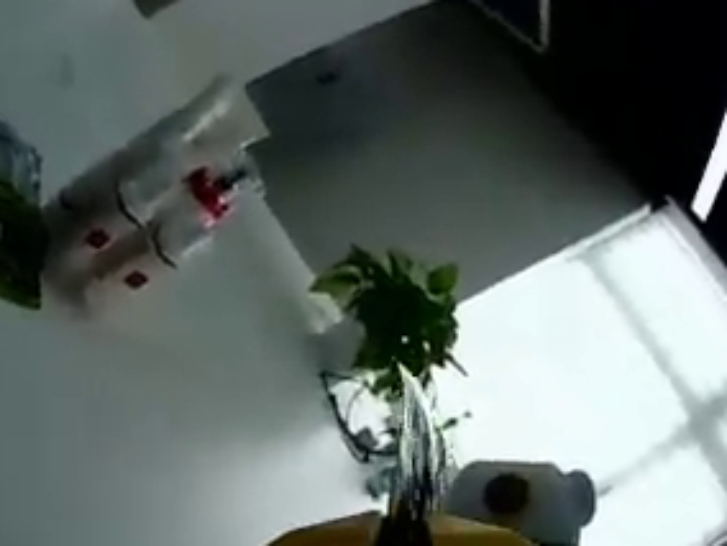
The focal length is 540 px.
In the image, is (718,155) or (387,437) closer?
(387,437)

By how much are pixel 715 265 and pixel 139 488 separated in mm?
3023

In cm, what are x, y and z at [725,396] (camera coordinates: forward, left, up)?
(222.3, -180.1, -62.7)

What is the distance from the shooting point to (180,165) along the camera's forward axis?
0.354 metres

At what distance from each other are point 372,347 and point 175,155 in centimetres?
87.6

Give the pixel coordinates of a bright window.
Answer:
[638,362]

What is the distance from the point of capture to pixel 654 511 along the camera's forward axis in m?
2.075

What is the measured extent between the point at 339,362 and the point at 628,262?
2.099 m

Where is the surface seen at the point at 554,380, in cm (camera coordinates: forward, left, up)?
(247.9, -92.0, -52.6)

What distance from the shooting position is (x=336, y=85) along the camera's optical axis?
3.562 meters

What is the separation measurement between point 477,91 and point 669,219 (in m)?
1.471

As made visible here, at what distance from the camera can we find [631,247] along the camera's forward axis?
8.846 ft

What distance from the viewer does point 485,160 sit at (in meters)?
3.082

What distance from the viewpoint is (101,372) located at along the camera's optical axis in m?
0.351

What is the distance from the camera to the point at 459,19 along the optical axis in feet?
12.147

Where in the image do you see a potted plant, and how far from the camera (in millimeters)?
(395, 306), 1227 millimeters

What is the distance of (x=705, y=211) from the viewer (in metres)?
2.281

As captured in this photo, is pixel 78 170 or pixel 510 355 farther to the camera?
pixel 510 355

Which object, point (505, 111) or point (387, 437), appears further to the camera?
point (505, 111)
